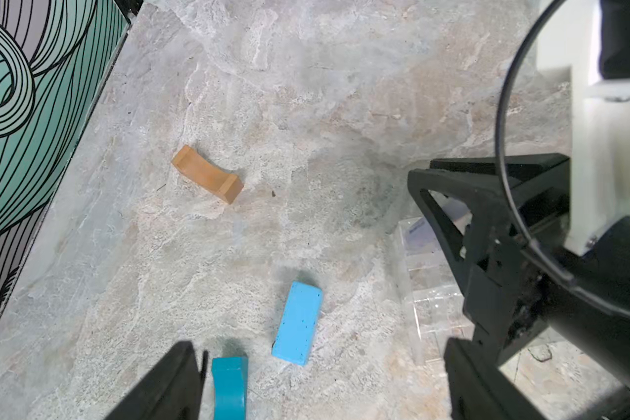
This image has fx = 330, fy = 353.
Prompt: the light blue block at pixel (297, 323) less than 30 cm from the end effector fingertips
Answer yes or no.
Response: yes

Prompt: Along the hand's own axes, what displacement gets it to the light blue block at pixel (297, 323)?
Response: 2.0 cm left, 14.2 cm down, 12.8 cm forward

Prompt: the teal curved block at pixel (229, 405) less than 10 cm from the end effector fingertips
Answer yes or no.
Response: no

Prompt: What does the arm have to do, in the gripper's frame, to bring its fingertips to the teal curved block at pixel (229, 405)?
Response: 7.4 cm left, 19.0 cm down, 9.4 cm forward

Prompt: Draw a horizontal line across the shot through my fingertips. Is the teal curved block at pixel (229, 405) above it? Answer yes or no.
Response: no

